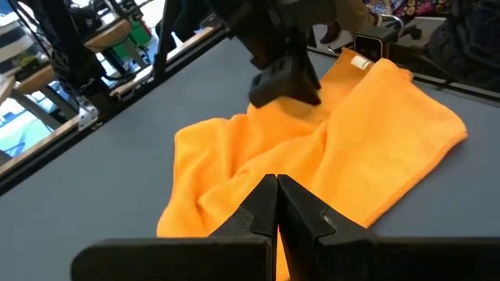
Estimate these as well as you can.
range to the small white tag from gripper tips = 27.7 cm
